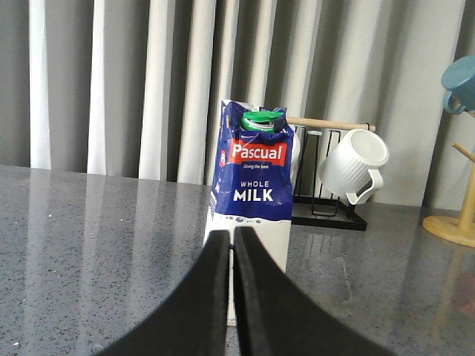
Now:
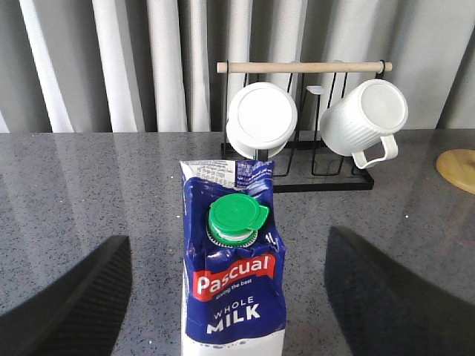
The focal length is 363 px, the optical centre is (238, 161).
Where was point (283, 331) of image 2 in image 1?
[288, 225]
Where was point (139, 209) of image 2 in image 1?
[160, 218]
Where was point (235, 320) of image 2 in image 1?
[254, 198]
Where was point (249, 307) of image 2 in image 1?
[265, 190]
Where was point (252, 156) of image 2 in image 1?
hidden
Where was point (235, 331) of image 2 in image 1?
[253, 208]
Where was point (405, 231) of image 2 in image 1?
[396, 255]
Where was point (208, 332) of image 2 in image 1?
[234, 199]
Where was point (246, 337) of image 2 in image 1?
[261, 216]
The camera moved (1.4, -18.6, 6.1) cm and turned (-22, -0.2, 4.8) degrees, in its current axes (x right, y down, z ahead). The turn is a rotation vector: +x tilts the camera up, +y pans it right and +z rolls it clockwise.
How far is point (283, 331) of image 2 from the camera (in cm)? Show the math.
In image 1: (288, 225)
Lens distortion: small
Without the rotation = (288, 225) rotated by (22, 0.2, -4.8) degrees = (289, 79)
Shift in y = 79 − 331 = -252 px
Pixels from centre = 79 − 161 = -82 px
Depth = (focal length × move down − pixels from centre × move ahead) ÷ shift = (363 × (-18.6) − (-82) × 6.1) ÷ (-252) = (-6751.8 − (-500.2)) ÷ (-252) = -6251.6 ÷ (-252) = 24.8 cm
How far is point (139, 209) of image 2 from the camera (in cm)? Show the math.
In image 1: (160, 218)
Lens distortion: small
Without the rotation = (160, 218) rotated by (22, 0.2, -4.8) degrees = (160, 83)
Shift in y = 83 − 209 = -126 px
Pixels from centre = 83 − 161 = -78 px
Depth = (focal length × move down − pixels from centre × move ahead) ÷ shift = (363 × (-18.6) − (-78) × 6.1) ÷ (-126) = (-6751.8 − (-475.8)) ÷ (-126) = -6276 ÷ (-126) = 49.8 cm
